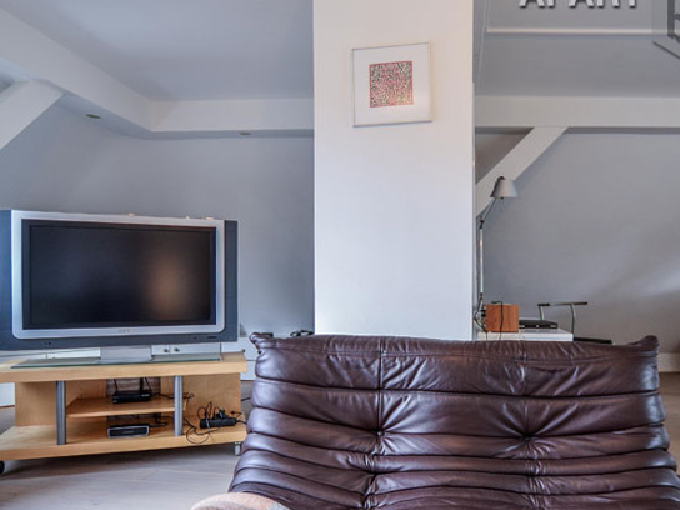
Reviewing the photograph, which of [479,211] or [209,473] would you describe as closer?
[209,473]

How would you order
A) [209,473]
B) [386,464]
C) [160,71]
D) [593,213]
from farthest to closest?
[593,213] → [160,71] → [209,473] → [386,464]

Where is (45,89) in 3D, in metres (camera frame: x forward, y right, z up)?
(3.19, -1.69, 0.95)

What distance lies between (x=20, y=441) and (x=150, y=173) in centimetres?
233

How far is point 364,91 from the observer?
2252 millimetres

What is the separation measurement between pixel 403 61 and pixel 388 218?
2.13 ft

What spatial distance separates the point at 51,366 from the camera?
9.20 ft

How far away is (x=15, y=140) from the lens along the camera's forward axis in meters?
3.73

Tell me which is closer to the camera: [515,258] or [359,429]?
[359,429]

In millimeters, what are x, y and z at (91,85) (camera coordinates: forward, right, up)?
(3468, -1554, 1060)

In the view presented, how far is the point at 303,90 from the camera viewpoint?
12.8 ft

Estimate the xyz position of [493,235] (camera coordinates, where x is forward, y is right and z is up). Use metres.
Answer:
(4.64, 1.38, 0.17)

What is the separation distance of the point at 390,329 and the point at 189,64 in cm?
228

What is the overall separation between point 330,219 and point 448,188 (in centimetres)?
52

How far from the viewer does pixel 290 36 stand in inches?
120

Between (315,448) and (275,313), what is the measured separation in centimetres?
341

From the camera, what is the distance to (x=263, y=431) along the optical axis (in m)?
1.60

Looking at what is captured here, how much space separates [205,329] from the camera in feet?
10.2

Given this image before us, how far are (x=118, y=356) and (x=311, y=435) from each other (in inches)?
72.2

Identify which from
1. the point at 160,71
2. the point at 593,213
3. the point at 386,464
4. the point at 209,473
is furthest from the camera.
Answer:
the point at 593,213

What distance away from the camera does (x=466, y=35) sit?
7.13 ft

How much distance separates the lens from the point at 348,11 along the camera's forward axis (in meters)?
2.30

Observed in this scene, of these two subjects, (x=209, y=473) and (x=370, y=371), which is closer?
(x=370, y=371)
